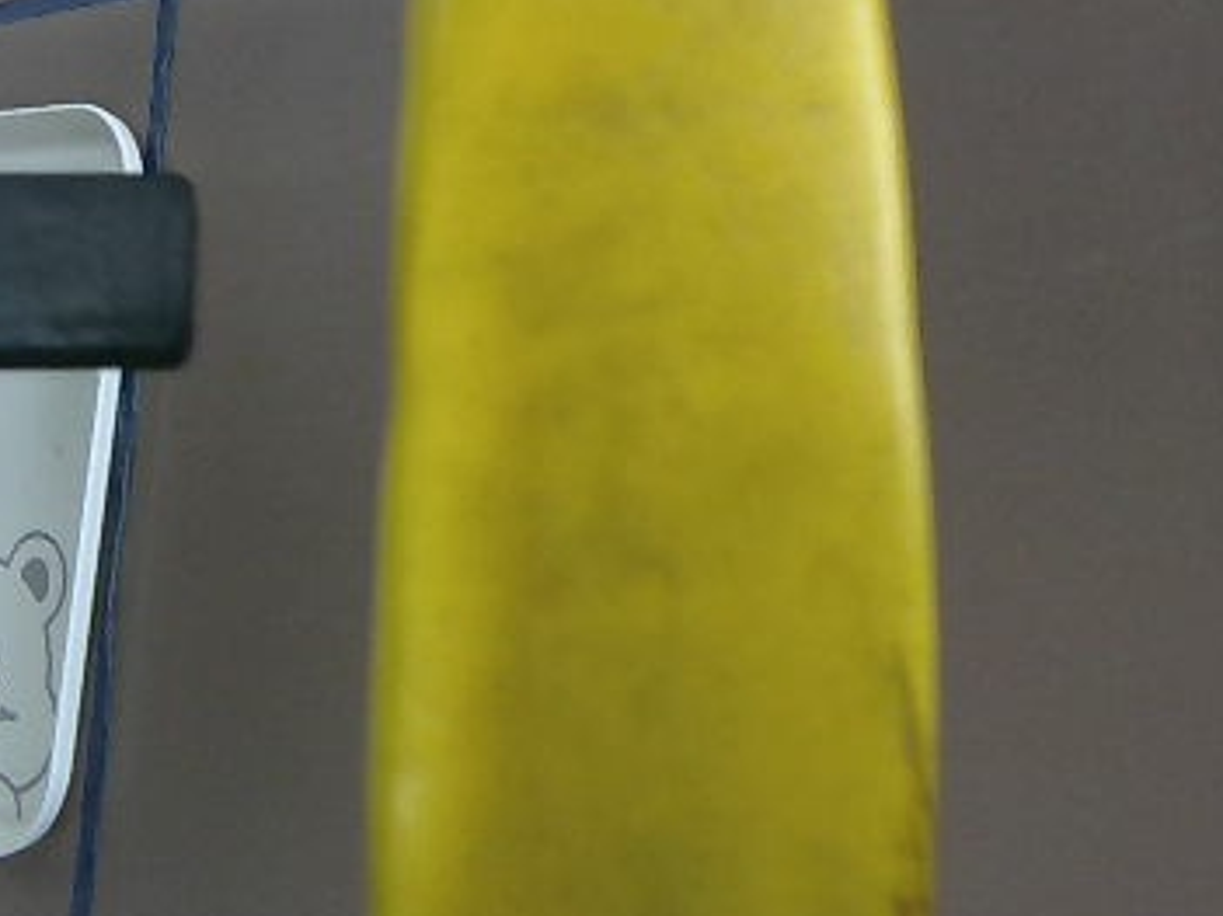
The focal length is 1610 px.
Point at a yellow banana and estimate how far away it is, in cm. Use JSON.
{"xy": [656, 673], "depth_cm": 11.1}
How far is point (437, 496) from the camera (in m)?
0.119
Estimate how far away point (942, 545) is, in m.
0.388
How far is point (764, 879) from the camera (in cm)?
10.9
